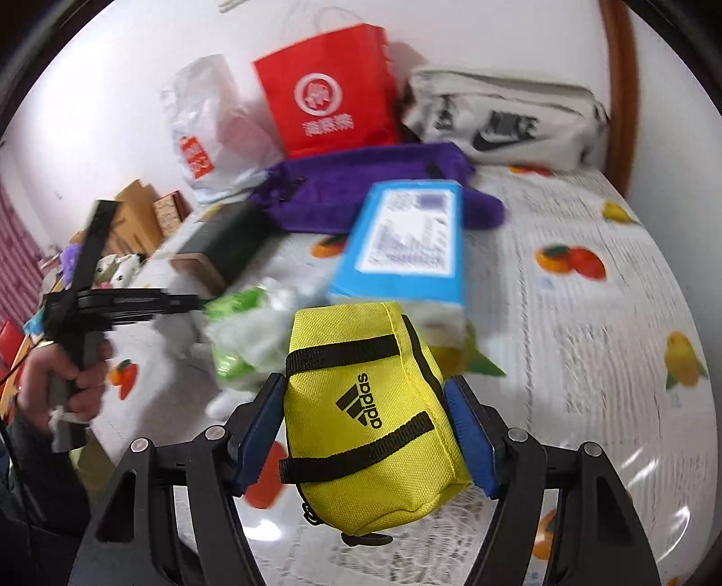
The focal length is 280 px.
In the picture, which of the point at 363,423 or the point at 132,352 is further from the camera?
the point at 132,352

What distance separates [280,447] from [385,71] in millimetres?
561

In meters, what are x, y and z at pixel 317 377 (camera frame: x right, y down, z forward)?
(-0.020, 0.030, 0.112)

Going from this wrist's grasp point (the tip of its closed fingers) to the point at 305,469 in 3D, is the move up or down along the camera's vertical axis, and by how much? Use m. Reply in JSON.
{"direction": "down", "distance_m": 0.021}

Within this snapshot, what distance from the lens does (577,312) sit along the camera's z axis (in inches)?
7.43

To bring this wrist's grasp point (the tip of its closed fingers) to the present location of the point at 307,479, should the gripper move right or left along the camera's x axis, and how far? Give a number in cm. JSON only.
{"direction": "left", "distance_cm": 2.2}

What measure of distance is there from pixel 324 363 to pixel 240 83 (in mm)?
722

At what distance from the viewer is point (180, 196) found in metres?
0.774

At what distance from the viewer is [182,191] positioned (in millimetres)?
756

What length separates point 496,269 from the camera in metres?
0.241

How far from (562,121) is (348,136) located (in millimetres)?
380

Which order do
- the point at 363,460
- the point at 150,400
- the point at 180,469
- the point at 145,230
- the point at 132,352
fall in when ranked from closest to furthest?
the point at 180,469 < the point at 363,460 < the point at 150,400 < the point at 132,352 < the point at 145,230

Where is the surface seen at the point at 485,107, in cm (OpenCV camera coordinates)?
(18.5, -31.1, 32.4)

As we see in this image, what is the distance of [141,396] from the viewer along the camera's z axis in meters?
0.227

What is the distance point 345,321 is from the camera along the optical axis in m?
0.131

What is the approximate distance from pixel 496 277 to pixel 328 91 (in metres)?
0.419

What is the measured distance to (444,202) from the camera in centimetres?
22.4

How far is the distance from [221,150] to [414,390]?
553 millimetres

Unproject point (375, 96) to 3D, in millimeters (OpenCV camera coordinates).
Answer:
(14, -351, 370)

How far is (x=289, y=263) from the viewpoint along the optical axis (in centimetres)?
31.2

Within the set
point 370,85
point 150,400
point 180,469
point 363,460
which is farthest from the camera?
point 370,85

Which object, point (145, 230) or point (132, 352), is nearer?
point (132, 352)

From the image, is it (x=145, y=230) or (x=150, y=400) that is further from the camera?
(x=145, y=230)

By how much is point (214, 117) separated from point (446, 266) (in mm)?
513

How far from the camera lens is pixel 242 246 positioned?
0.317 metres

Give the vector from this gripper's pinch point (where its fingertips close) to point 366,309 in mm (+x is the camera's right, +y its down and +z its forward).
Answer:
(-1, -35, 7)

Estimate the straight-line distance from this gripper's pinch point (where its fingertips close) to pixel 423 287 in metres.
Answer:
0.071
